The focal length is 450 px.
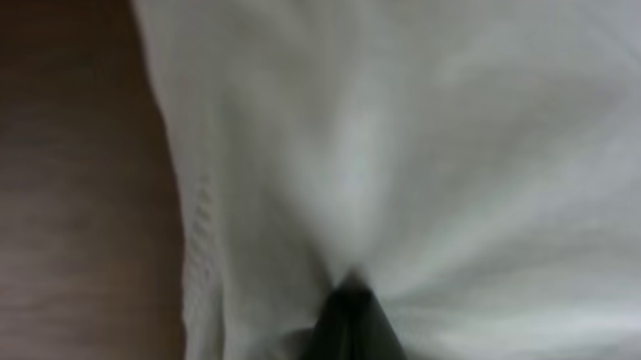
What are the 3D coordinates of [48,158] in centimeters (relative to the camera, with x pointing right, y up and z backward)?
(-5.0, 0.4, -8.7)

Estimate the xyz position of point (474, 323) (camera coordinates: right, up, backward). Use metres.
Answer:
(0.037, -0.034, -0.105)

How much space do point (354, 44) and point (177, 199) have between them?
0.152 ft

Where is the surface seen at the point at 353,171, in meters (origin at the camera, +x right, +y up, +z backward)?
(0.007, 0.002, -0.093)

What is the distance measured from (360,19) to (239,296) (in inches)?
2.49

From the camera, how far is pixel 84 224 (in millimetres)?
93

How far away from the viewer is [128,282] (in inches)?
3.90

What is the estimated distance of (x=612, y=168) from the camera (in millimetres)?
94

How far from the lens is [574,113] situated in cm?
9.0

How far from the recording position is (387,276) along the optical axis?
0.099 metres

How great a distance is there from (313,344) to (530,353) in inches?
2.63

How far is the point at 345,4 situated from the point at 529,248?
6.7 cm

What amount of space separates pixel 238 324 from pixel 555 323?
0.248 feet

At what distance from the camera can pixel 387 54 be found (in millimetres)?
85

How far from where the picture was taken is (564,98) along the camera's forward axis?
0.292 ft

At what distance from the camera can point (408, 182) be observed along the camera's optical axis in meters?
0.093

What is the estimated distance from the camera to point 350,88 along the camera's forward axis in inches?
3.44

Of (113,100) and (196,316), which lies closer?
(113,100)

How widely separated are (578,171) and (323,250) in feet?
0.194
